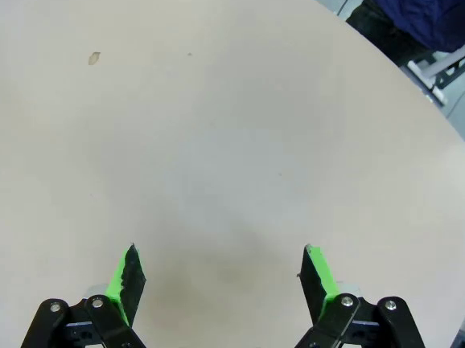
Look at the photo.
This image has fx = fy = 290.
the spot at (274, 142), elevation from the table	0 centimetres
